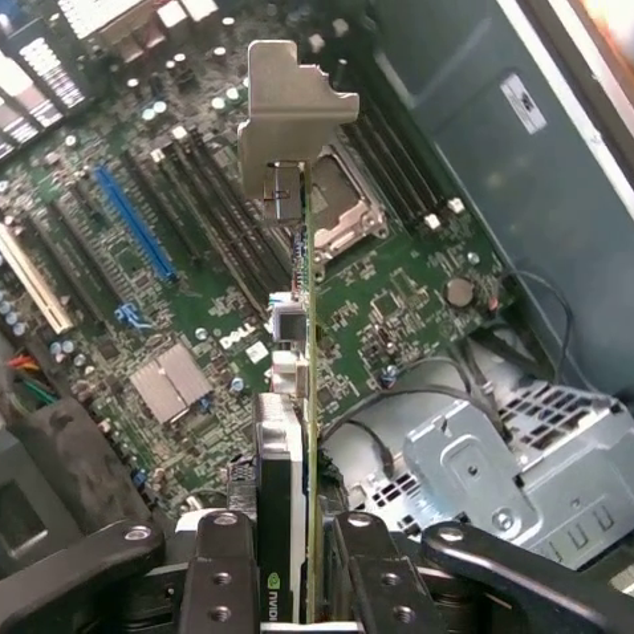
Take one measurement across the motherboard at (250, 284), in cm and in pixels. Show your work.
Actual size ≈ 30.2 cm
Opposite edges: (94, 57), (341, 415)
Apparent size = √((341 - 94)² + (415 - 57)²) = 435 px
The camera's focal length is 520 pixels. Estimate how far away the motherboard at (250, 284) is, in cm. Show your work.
Distance = focal length · actual size / apparent size = 520 · 30.2 / 435 = 36.1 cm
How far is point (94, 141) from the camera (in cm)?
36.9
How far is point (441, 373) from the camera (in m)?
0.39
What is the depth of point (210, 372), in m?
0.38
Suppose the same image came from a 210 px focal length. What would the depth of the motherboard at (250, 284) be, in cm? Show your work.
Distance = focal length · actual size / apparent size = 210 · 30.2 / 435 = 14.6 cm
